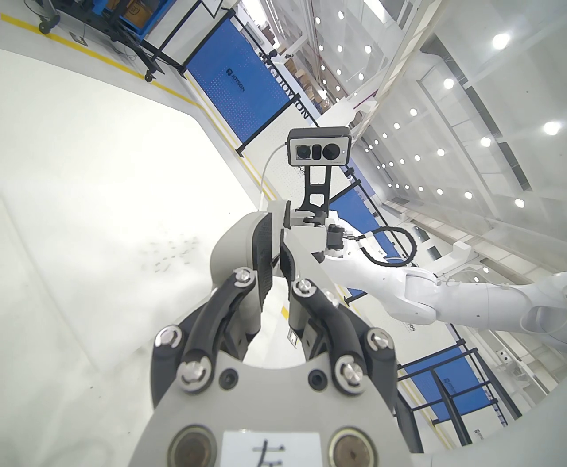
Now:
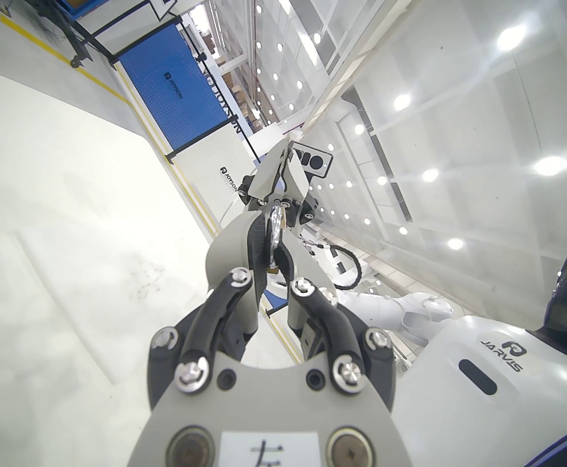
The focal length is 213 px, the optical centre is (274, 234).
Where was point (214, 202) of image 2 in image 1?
[283, 190]
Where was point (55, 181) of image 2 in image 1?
[65, 144]
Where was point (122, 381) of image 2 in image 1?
[110, 368]
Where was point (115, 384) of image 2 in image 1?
[99, 371]
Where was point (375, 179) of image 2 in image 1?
[476, 141]
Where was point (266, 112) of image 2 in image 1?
[332, 90]
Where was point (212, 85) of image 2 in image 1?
[271, 69]
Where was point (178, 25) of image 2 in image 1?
[235, 22]
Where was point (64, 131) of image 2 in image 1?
[87, 100]
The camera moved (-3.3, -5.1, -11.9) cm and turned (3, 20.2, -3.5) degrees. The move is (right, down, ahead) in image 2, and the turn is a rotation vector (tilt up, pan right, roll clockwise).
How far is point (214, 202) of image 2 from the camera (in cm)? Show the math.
In image 1: (283, 190)
Lens distortion: small
Corrected for the turn = (283, 190) rotated by (-3, -20.2, 3.5) degrees = (209, 198)
Shift in x = 209 − 214 = -5 px, too small to triangulate
Estimated depth ≈ 323.3 cm
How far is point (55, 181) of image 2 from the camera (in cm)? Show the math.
In image 1: (65, 144)
Lens distortion: too large to triangulate
Estimated depth ≈ 26.8 cm
